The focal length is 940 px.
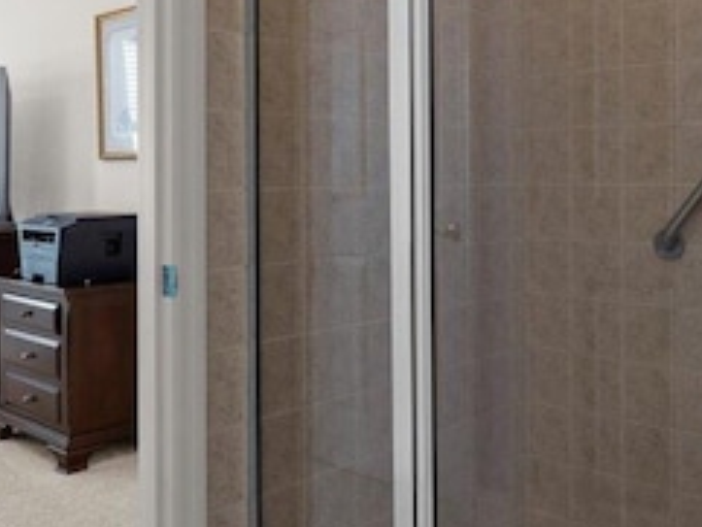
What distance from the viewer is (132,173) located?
13.7 feet

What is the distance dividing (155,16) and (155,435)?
2.52 feet

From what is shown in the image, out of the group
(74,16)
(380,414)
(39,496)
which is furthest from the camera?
(74,16)

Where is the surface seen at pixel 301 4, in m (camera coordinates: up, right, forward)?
(0.51, -0.09, 1.80)

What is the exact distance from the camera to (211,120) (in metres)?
1.77

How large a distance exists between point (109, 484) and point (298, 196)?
6.99 ft

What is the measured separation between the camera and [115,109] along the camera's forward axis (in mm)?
4212

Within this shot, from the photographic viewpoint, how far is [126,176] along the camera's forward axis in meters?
4.23

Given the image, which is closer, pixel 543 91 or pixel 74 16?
pixel 543 91

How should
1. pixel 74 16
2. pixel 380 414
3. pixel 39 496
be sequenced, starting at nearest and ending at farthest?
pixel 380 414
pixel 39 496
pixel 74 16

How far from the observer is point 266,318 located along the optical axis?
73.6 inches

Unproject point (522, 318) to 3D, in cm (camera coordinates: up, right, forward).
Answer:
(-11, 34, 186)

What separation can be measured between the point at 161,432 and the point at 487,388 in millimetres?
611

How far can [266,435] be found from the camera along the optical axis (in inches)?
74.5

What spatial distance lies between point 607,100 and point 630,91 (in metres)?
0.05

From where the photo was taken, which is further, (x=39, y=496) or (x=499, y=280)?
(x=39, y=496)

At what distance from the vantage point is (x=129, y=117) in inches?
163

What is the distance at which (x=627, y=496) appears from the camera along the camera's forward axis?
198 centimetres

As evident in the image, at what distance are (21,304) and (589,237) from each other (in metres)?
2.70

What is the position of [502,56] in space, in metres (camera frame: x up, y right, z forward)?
(0.40, 0.29, 1.75)

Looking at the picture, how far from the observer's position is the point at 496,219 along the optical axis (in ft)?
5.84

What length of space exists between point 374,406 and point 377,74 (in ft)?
1.98

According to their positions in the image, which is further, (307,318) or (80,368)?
(80,368)
